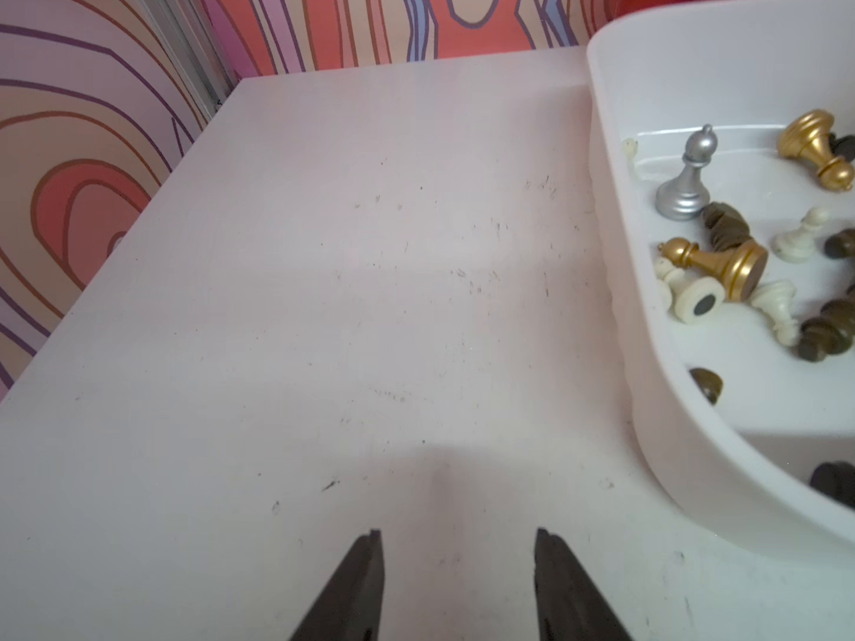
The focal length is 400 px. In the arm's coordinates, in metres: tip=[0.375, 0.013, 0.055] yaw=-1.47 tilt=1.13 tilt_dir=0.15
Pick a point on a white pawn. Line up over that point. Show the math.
White pawn: at (794, 245)
Spot straight below the gripper: (470, 585)
Gap right in the image ≈ 0.156 m
Gap up in the image ≈ 0.124 m
Image right, in the arm's axes = (cos(yaw), sin(yaw)) = (cos(-1.47), sin(-1.47)) = (0.101, -0.995)
Image up, in the arm's axes = (-sin(yaw), cos(yaw)) = (0.995, 0.101)
Move = gap right × image right + gap up × image up = 0.156 × (0.101, -0.995) + 0.124 × (0.995, 0.101) = (0.139, -0.143) m
New position = tip + move = (0.375, 0.013) + (0.139, -0.143) = (0.514, -0.130) m
Length of the move = √(0.139² + (-0.143)²) = 0.199 m
Already lined up (within 0.02 m)? 0.199 ≥ 0.02, so no
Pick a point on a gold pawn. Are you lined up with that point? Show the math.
Gold pawn: at (802, 142)
Spot straight below the gripper: (470, 585)
Gap right in the image ≈ 0.187 m
Gap up in the image ≈ 0.186 m
Image right, in the arm's axes = (cos(yaw), sin(yaw)) = (cos(-1.47), sin(-1.47)) = (0.101, -0.995)
Image up, in the arm's axes = (-sin(yaw), cos(yaw)) = (0.995, 0.101)
Move = gap right × image right + gap up × image up = 0.187 × (0.101, -0.995) + 0.186 × (0.995, 0.101) = (0.204, -0.167) m
New position = tip + move = (0.375, 0.013) + (0.204, -0.167) = (0.579, -0.154) m
Length of the move = √(0.204² + (-0.167)²) = 0.264 m
Lined up (within 0.02 m)? 0.264 ≥ 0.02, so no
